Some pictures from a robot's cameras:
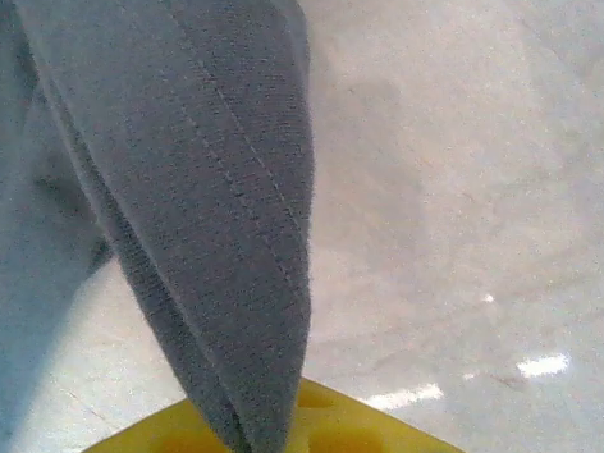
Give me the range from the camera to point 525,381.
20.8 centimeters
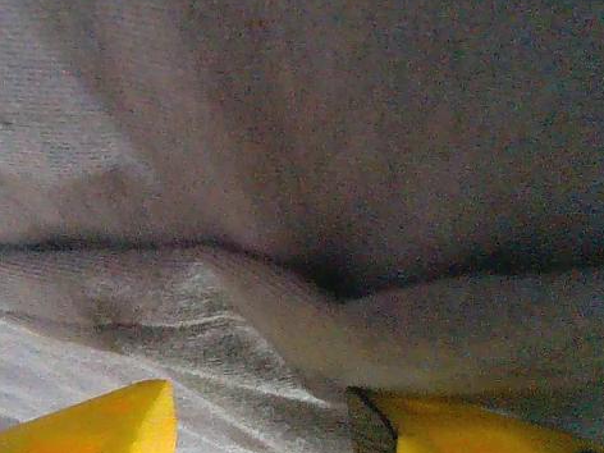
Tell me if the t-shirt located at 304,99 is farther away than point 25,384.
No
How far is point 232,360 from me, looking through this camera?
9.8 centimeters
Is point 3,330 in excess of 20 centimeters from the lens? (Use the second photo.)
No
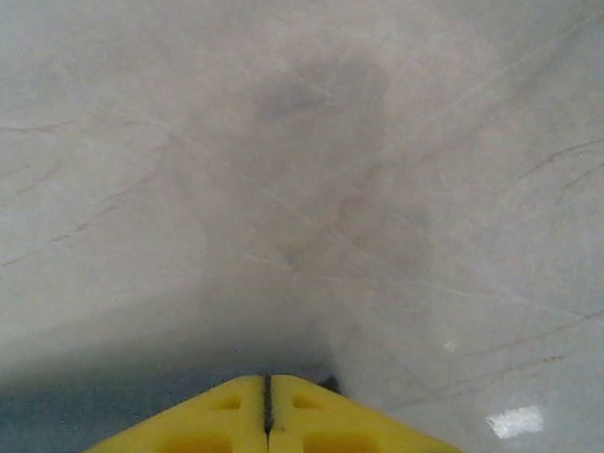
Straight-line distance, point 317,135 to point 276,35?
2.3 centimeters
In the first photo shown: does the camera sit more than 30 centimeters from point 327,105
No
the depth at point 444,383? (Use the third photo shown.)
12.0 centimeters
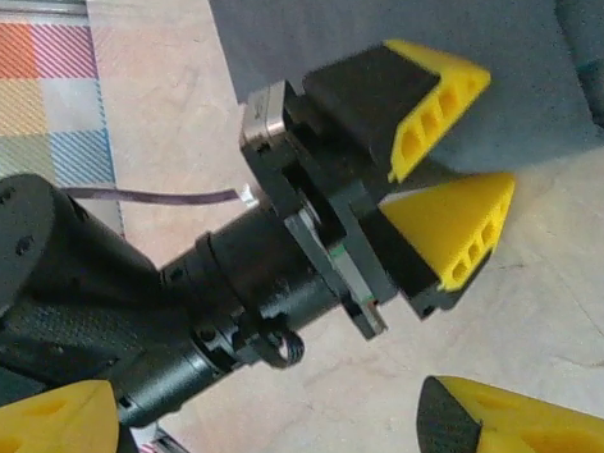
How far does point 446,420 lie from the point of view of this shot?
8.3 centimeters
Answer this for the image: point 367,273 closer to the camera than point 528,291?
Yes
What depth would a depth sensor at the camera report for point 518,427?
7.3 centimeters
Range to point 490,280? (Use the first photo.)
20.0 centimeters
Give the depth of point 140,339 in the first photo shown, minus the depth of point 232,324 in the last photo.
2.9 centimeters
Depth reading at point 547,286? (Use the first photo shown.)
19.9 centimeters
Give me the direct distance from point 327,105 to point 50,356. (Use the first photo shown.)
17.1 centimeters
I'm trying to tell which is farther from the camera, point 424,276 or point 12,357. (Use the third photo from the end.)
Point 12,357
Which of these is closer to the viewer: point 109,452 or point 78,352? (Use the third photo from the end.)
Point 109,452
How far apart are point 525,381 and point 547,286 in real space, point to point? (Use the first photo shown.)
4.0 centimeters
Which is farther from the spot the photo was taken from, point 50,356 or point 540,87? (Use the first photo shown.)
Point 50,356
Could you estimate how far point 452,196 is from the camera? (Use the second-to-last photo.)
11.1 centimeters
